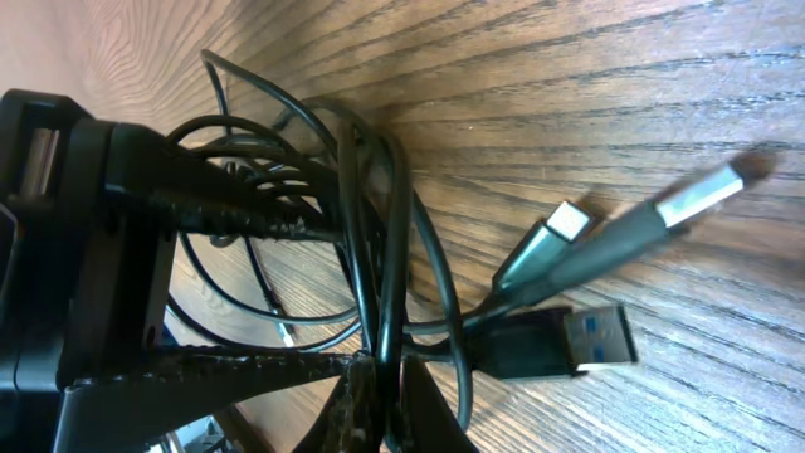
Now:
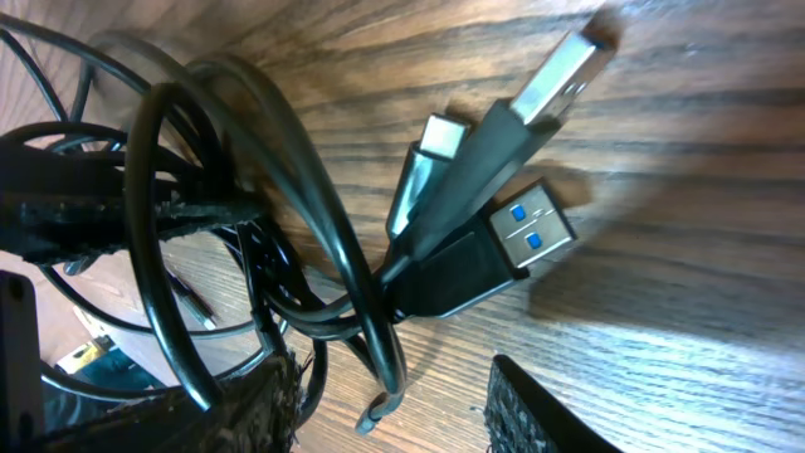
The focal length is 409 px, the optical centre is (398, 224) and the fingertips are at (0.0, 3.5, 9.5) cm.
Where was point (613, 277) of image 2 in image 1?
[654, 410]
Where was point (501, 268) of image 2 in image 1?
[562, 363]
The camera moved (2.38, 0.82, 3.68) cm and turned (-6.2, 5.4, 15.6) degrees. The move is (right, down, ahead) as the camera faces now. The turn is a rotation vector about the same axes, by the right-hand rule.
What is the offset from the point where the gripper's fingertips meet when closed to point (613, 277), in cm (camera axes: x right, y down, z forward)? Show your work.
In image 1: (654, 410)
Lens distortion: small, but the point shifts too little to triangulate reliably
Estimated depth ~ 8.1 cm
Right of the camera = (x - centre x) * depth / focal length = (613 - 398) * 8.1 / 409 = 4.3 cm
Down from the camera = (y - centre y) * depth / focal length = (277 - 224) * 8.1 / 409 = 1.0 cm
From the fingertips = (right, down, depth) - fingertips = (4.3, 1.0, 8.1) - (0.0, 3.5, 9.5) = (4.3, -2.5, -1.4) cm
Between the fingers? no
